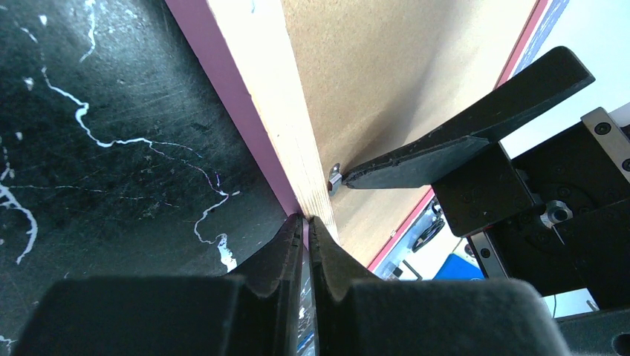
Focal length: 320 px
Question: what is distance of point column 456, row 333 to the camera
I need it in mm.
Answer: approximately 30 millimeters

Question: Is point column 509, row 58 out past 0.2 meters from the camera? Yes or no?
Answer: yes

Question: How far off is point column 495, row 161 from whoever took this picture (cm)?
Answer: approximately 17.8 centimeters

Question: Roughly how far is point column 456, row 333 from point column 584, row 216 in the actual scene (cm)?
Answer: approximately 16.4 centimeters

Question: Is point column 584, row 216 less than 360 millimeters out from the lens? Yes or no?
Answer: yes

